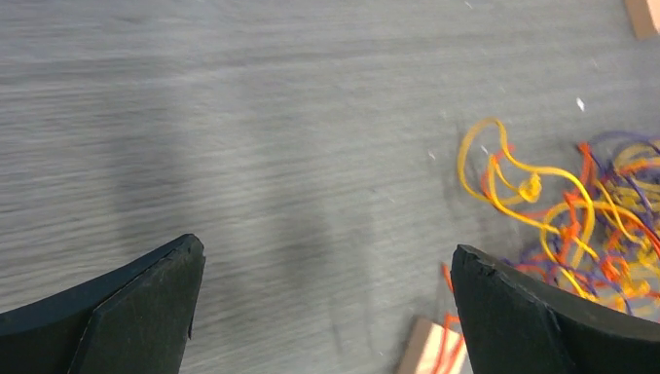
Which of pixel (562, 49) and pixel (96, 108) is at the greater distance from the camera?
Pixel (562, 49), it's more distant.
is pixel (369, 36) closer than 30 centimeters to the camera
yes
distance from pixel (562, 49) to pixel (243, 153)?
Around 20.2 centimeters.
please estimate depth for pixel (107, 93)
Maybe 16.6 centimeters.
